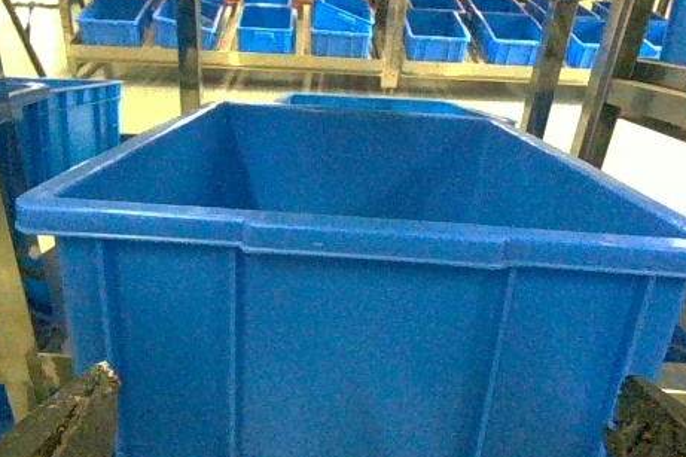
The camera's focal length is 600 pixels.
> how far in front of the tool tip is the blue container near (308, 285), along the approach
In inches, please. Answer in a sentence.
Counting only the direction the gripper points, the blue container near (308, 285) is ahead of the jaw tips by 6.6 in.
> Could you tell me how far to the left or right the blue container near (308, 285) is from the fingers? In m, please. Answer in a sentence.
Laterally, the blue container near (308, 285) lies away from the gripper tips by 0.011 m left.
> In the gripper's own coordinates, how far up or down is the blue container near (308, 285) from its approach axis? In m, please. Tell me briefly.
Go 0.090 m down.
